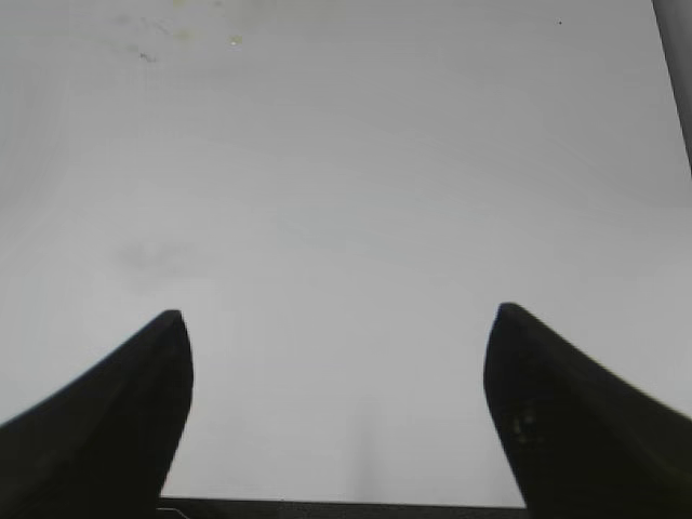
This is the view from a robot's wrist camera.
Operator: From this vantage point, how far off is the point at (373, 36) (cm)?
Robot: 40.5
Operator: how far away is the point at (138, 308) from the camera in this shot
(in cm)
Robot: 31.7
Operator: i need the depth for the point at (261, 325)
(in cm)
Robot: 31.9
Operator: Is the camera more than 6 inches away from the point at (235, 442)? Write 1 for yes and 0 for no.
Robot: 1
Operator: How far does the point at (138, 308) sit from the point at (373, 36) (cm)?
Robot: 25.8
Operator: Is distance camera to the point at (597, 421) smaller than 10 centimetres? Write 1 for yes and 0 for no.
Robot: 1
